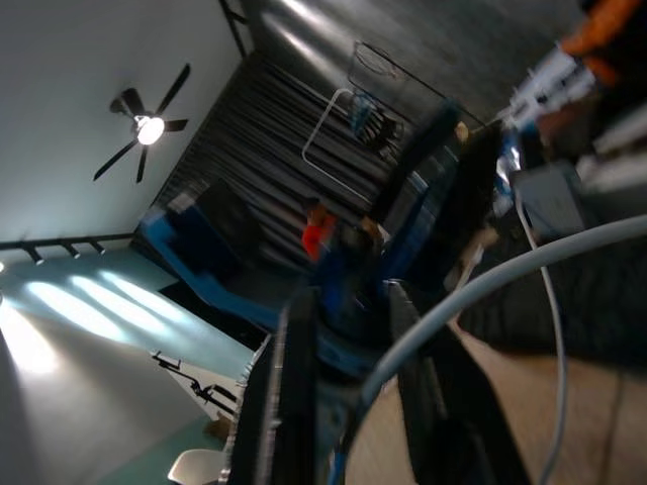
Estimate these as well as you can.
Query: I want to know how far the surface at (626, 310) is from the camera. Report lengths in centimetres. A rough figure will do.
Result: 21
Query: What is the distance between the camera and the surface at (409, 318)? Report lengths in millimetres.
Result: 81
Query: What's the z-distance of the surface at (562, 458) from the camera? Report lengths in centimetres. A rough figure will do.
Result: 24
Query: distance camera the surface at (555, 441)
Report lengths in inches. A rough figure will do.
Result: 10
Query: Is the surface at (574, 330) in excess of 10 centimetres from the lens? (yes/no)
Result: Yes.
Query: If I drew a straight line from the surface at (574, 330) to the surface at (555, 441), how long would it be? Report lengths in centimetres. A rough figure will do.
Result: 7
